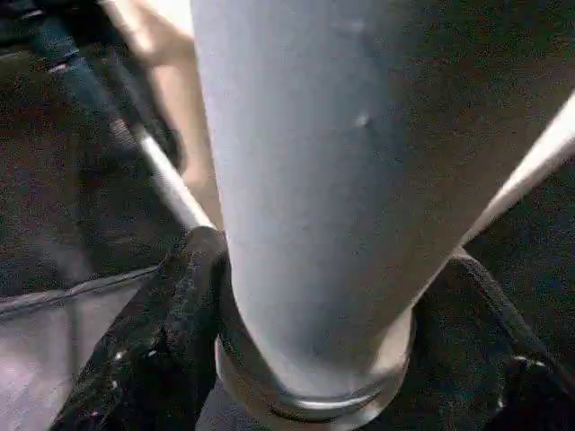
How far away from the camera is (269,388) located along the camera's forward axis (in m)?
0.09

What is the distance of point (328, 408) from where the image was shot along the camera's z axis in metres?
0.09

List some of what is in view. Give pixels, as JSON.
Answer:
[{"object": "tube", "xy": [314, 180]}]
